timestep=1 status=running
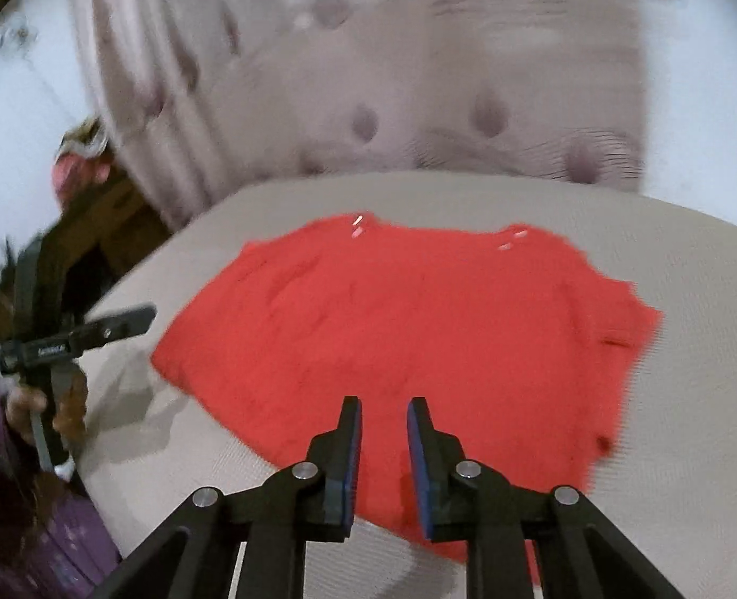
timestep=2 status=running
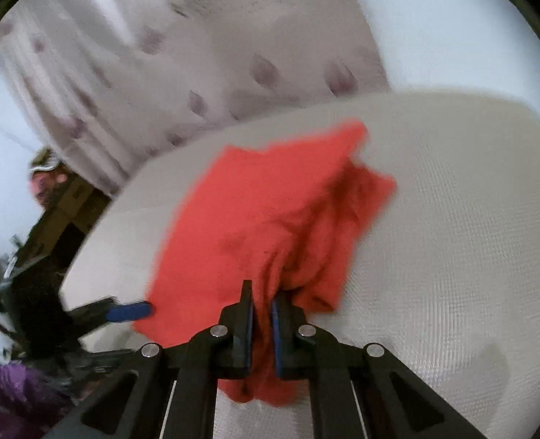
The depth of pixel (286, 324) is 8.0 cm.
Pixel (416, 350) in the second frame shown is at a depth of 9.3 cm.
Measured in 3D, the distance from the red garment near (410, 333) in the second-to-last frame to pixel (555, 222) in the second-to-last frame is 23.6 cm.
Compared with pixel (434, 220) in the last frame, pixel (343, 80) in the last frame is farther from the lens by 22.3 cm.
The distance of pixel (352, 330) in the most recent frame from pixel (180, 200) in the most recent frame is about 31.4 cm.
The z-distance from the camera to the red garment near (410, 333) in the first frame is 25.7 cm.
